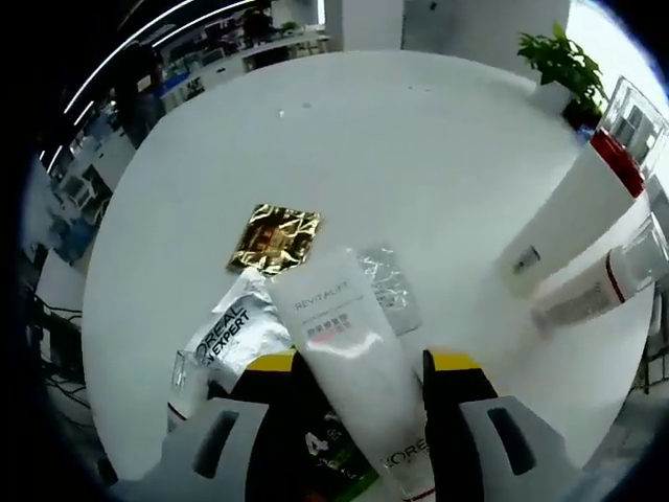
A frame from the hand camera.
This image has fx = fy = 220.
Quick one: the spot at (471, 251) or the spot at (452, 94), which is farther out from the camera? It would be the spot at (452, 94).
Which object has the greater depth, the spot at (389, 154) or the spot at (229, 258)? The farther one is the spot at (389, 154).
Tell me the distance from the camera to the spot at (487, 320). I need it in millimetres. I'd say 131 millimeters.
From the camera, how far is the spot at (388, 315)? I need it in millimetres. Approximately 136 millimeters.
